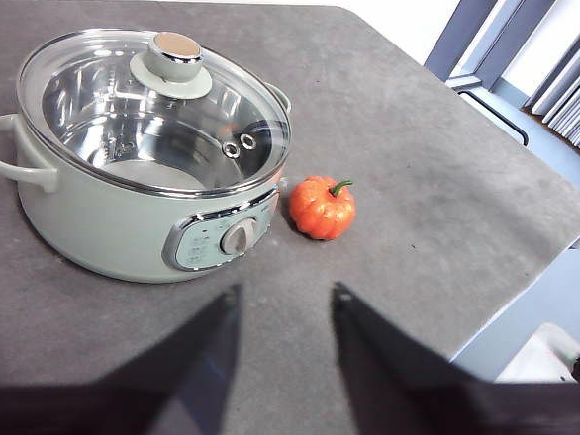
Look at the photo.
Prompt: How deep is the pot at (113, 217) relative to the fingertips, in the gripper's pointing direction?
Response: About 214 mm

Prompt: need to line the fingers up with the pot at (113, 217), which way, left or right?
Response: Left

